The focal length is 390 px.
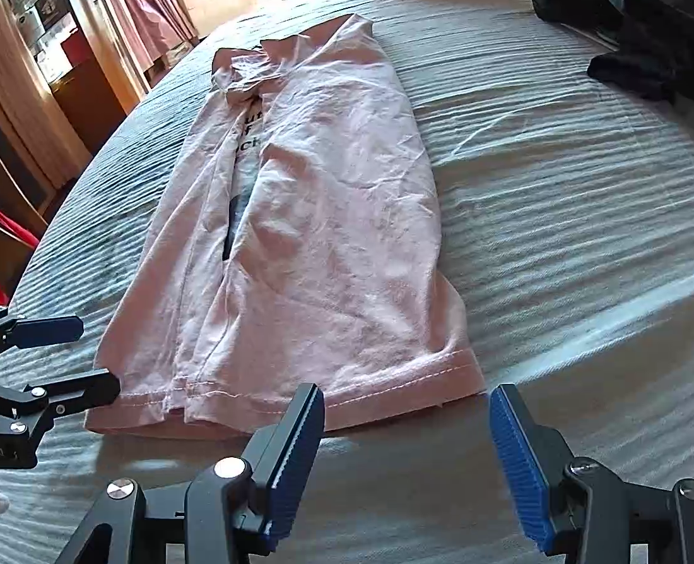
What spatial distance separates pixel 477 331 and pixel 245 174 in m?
0.209

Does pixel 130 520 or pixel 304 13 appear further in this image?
pixel 304 13

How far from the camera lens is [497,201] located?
205 mm

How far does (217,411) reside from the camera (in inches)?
5.84

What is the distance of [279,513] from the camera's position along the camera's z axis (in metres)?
0.072

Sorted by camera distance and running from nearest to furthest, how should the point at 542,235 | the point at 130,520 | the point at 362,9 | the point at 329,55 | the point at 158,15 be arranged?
the point at 130,520
the point at 542,235
the point at 329,55
the point at 362,9
the point at 158,15

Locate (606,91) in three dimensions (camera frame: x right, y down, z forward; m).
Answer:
(0.220, -0.172, 0.255)

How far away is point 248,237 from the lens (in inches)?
8.20

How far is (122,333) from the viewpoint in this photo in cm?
19.4

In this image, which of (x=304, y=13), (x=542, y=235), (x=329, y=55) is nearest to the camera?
(x=542, y=235)

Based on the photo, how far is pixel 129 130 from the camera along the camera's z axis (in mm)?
475

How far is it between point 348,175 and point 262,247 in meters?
0.066

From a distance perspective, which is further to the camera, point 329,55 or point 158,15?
point 158,15

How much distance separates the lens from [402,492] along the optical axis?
131 mm

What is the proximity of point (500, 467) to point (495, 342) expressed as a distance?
0.179ft

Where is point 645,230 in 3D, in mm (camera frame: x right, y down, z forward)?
(162, -30, 167)

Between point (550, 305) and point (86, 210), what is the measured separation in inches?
17.45

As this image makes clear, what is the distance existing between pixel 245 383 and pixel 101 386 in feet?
0.276

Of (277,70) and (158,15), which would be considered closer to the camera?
(277,70)

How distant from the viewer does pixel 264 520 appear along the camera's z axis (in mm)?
67

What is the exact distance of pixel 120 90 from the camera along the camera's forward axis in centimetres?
213.6

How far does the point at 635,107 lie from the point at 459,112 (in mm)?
155

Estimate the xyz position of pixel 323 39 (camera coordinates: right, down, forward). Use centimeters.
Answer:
(-4.0, -30.6, 42.7)
